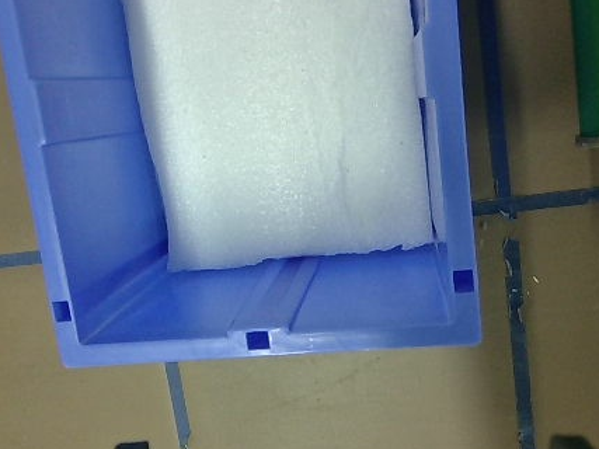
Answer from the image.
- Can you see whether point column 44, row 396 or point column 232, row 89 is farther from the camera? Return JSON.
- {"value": "point column 44, row 396"}
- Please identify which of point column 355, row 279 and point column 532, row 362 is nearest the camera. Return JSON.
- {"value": "point column 355, row 279"}
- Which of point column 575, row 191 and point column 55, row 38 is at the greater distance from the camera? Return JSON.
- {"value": "point column 575, row 191"}
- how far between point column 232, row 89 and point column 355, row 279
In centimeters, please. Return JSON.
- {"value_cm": 13.5}
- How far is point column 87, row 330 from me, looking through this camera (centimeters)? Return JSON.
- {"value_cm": 32.4}
